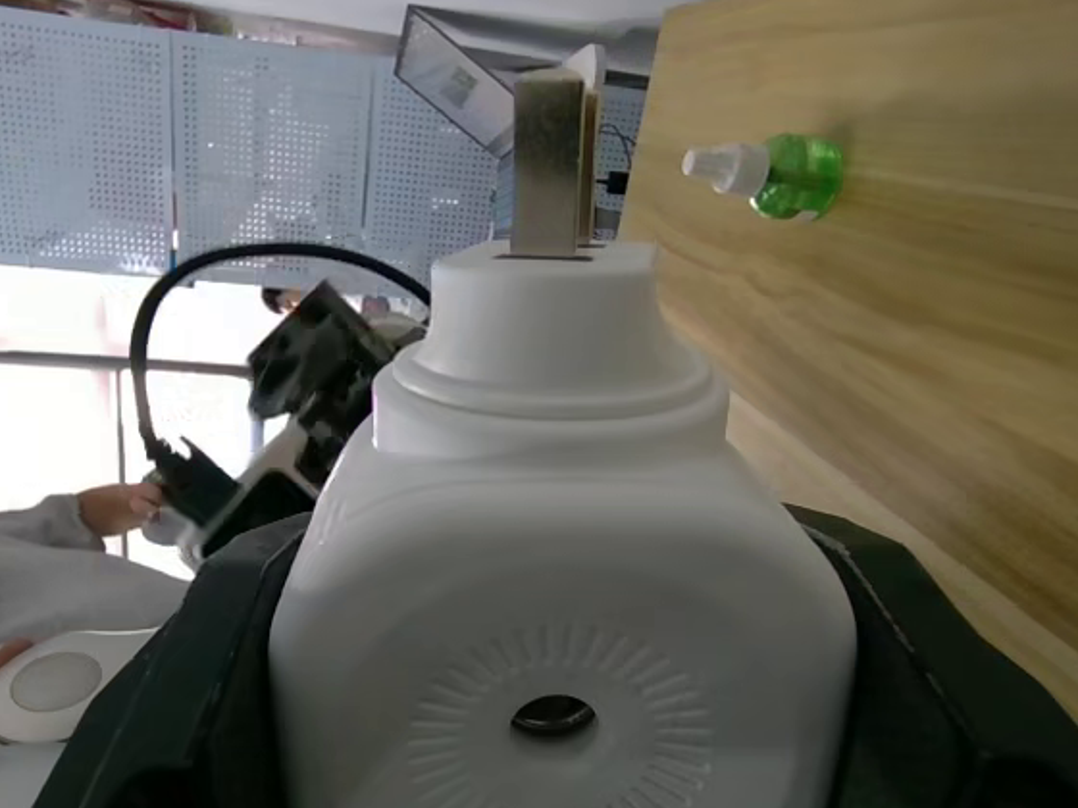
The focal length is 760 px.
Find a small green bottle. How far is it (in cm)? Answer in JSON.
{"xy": [788, 174], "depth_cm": 39.4}
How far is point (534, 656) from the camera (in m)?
0.070
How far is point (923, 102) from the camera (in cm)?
33.9
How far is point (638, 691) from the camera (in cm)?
7.1
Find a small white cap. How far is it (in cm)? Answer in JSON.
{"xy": [736, 168], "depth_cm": 39.1}
